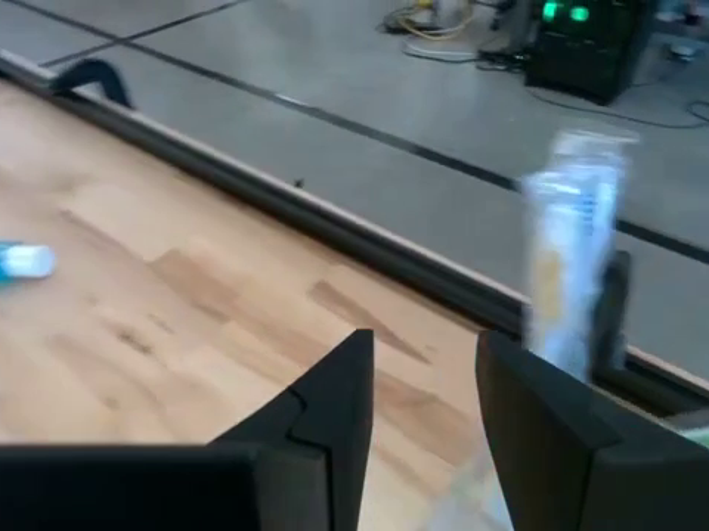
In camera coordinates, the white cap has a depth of 0.34 metres.
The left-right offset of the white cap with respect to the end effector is 0.26 metres left.
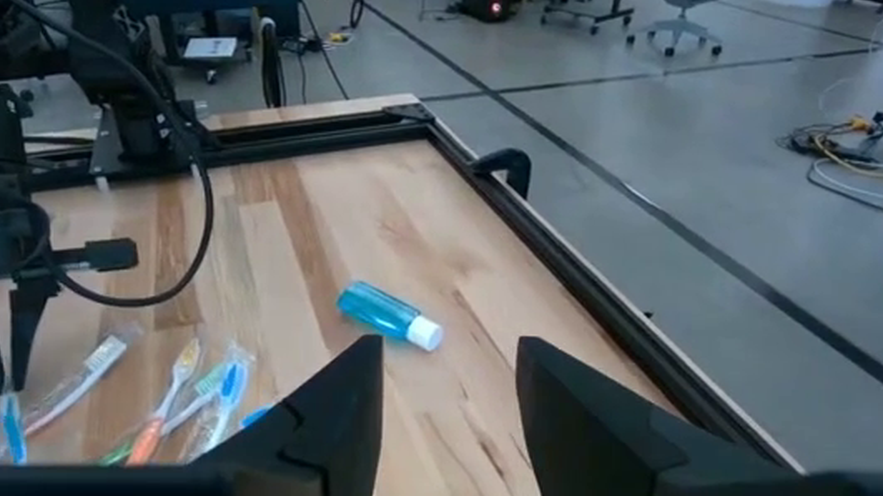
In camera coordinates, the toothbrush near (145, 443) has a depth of 0.35 metres.
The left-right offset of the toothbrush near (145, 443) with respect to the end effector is 0.18 metres left.
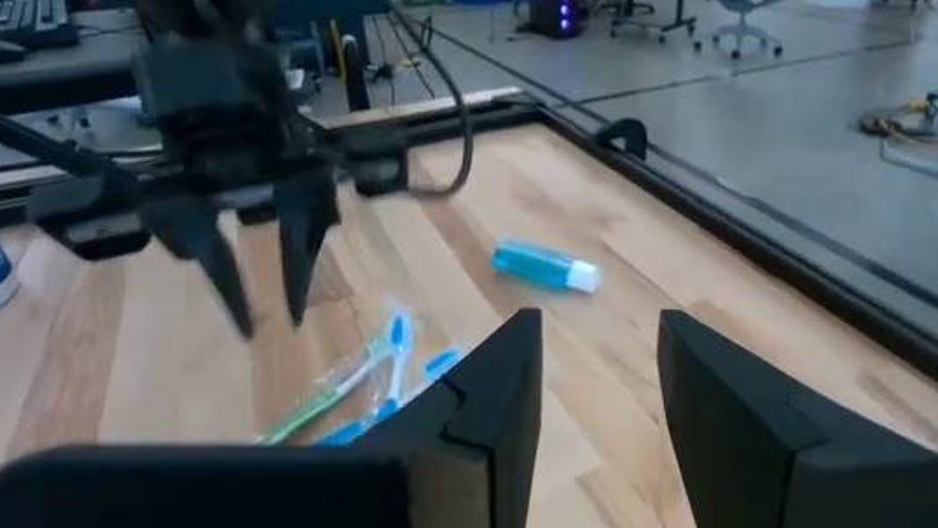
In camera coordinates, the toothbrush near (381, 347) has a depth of 0.40 metres.
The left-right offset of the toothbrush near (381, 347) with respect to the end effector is 0.13 metres left.
